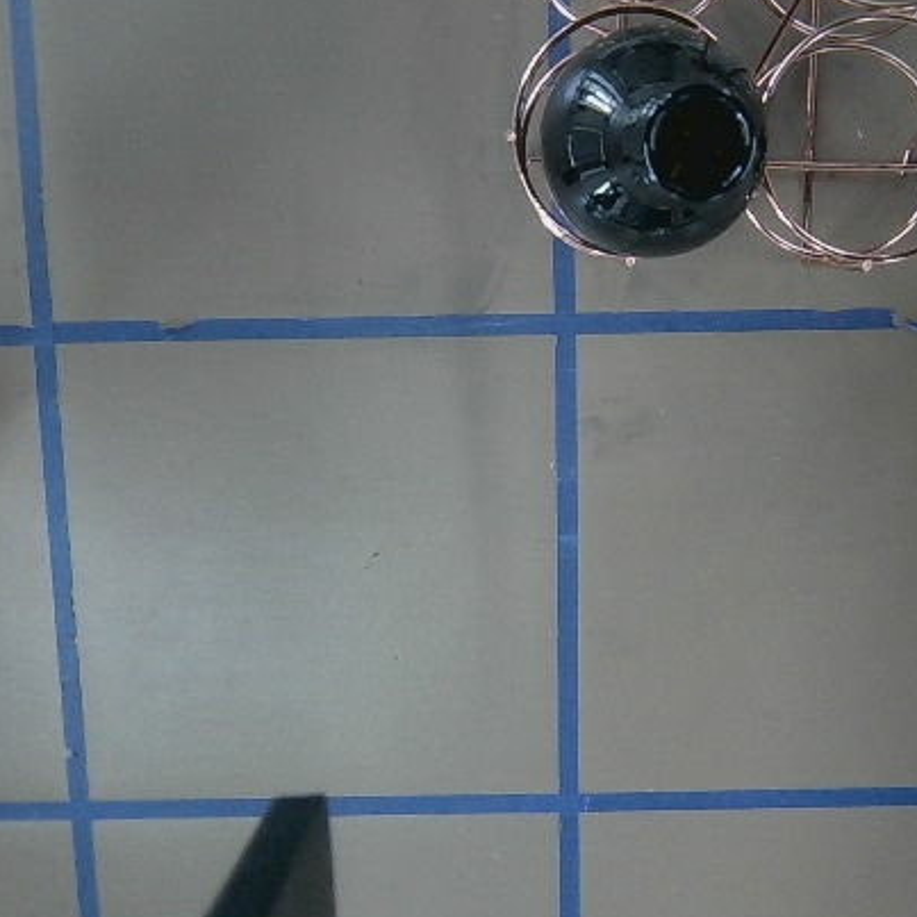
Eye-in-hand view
Is the bottle at (x=649, y=114) inside 10 cm of the manipulator's finger tips? Answer yes or no. Answer: No
